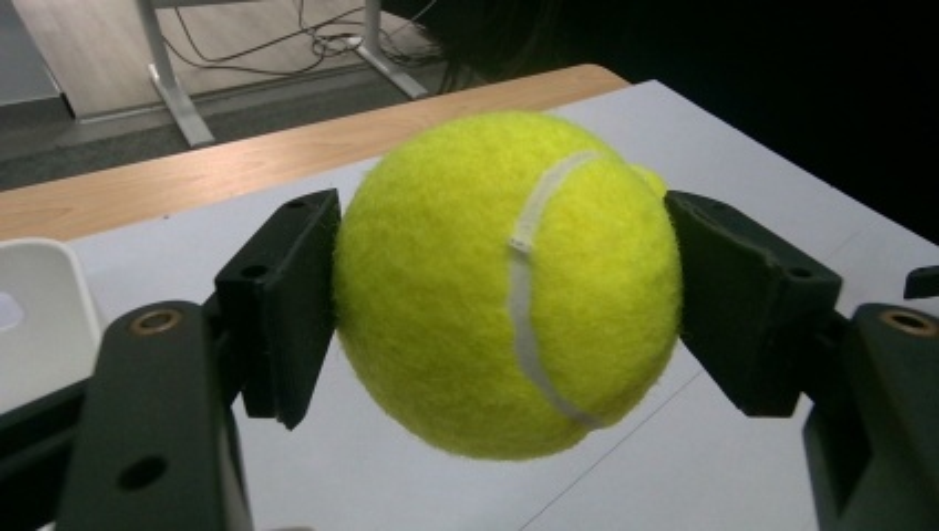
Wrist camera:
The tennis ball at <506, 271> less wide than 0.03 meters? True or false?

false

Find the distance between the tennis ball at <506, 271> and the camera. Report lengths in m.

approximately 0.076 meters

